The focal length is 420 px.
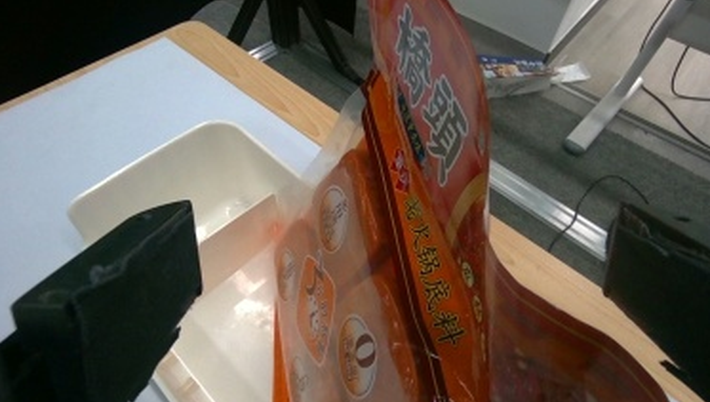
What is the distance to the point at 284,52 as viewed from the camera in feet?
5.110

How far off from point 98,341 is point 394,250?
5.02 inches

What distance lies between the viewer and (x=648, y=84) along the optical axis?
1.480m

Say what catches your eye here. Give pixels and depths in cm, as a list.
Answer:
- orange packet [410, 248]: 16.7 cm
- counter [77, 113]: 43.8 cm
- white tub [198, 181]: 33.2 cm

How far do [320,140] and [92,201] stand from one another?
0.767 ft

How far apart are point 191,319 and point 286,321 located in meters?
0.091

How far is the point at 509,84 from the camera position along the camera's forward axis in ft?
4.560

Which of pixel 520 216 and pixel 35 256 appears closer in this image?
pixel 35 256

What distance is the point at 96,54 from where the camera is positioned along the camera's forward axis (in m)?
1.193

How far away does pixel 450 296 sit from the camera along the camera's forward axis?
14.9 centimetres

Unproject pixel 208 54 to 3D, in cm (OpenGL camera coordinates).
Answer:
(-18.9, 18.9, -53.2)

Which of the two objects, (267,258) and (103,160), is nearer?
(267,258)

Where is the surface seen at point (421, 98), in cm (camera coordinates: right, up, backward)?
(2.6, 4.0, -15.7)

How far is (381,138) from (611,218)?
3.948 feet

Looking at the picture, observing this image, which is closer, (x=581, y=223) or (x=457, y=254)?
(x=457, y=254)

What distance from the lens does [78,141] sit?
416 mm

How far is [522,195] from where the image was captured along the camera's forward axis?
119.4 centimetres

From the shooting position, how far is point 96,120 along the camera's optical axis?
43.2 cm
